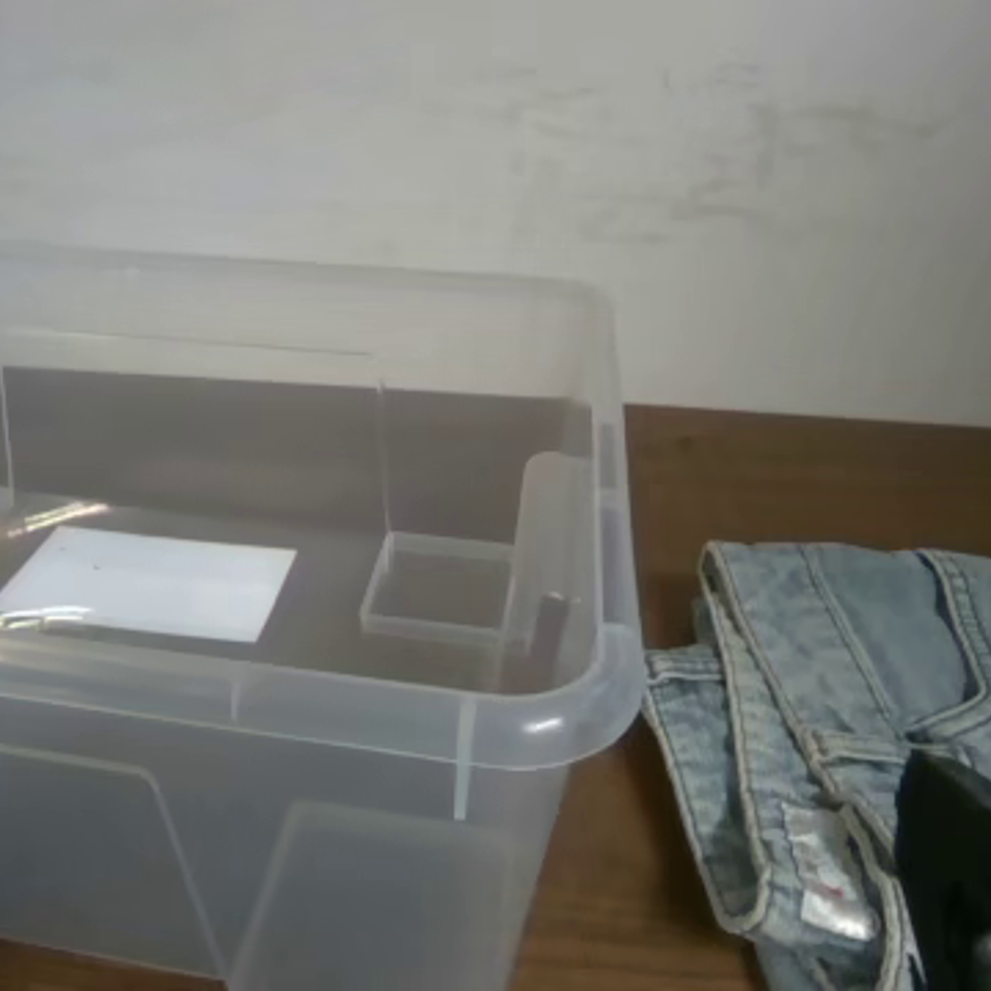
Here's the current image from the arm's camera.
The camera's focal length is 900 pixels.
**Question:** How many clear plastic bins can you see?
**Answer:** There is one clear plastic bin.

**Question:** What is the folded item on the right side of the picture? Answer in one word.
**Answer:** Jeans

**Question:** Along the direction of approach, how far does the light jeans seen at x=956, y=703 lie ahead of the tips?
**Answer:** about 18.5 centimeters

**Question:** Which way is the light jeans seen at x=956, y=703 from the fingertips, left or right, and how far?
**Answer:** right by 19.8 centimeters

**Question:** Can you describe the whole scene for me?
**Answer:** A clear plastic storage bin sits on a brown wooden surface, with a flat white rectangle visible inside it. To its right lies a folded piece of light blue denim, partly hidden by a dark gripper part at the edge of the view. Behind them is a pale wall with some dark scuff marks.

